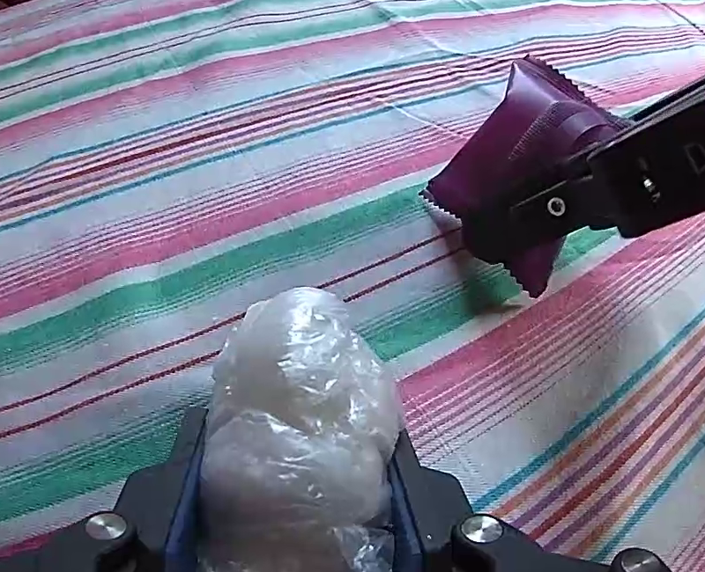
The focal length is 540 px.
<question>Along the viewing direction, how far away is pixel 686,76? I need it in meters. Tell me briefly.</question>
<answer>From the viewpoint of this photo, pixel 686,76 is 0.313 m away.</answer>
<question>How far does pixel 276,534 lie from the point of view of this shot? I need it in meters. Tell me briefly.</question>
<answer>The distance between the lens and pixel 276,534 is 0.078 m.</answer>
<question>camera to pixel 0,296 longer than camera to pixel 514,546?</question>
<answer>Yes.</answer>
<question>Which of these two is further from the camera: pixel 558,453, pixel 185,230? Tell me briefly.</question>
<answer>When pixel 558,453 and pixel 185,230 are compared by camera distance, the farther is pixel 185,230.</answer>
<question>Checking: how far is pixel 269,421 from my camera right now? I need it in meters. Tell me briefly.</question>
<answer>The distance between the lens and pixel 269,421 is 0.088 m.</answer>
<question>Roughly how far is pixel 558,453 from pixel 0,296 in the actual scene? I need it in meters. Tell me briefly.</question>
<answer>As the crow flies, pixel 558,453 to pixel 0,296 is 0.172 m.</answer>
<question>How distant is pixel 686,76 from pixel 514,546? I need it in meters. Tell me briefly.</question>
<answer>The Euclidean distance from pixel 514,546 to pixel 686,76 measures 0.374 m.</answer>
